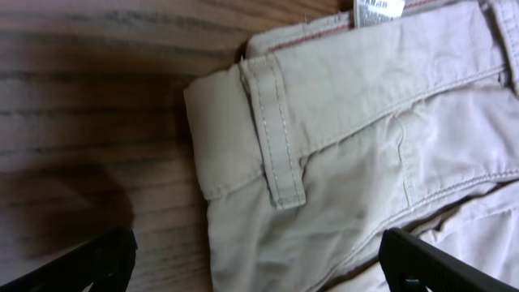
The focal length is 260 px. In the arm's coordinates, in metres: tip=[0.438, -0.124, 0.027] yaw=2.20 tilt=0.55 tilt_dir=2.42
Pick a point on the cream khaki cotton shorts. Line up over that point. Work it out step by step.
Cream khaki cotton shorts: at (355, 125)
Spot straight below the gripper: (255, 239)
Gap right in the picture ≈ 0.045 m
Gap up in the picture ≈ 0.038 m
Picture right, in the arm's axes = (cos(yaw), sin(yaw)) = (cos(2.20), sin(2.20)) = (-0.589, 0.808)
Picture up, in the arm's axes = (-sin(yaw), cos(yaw)) = (-0.808, -0.589)
Move = gap right * picture right + gap up * picture up = 0.045 * (-0.589, 0.808) + 0.038 * (-0.808, -0.589) = (-0.057, 0.014) m
New position = tip + move = (0.438, -0.124) + (-0.057, 0.014) = (0.381, -0.110) m
Length of the move = sqrt((-0.057)^2 + 0.014^2) = 0.059 m
Lined up to begin with (within 0.02 m)? 0.059 >= 0.02, so no
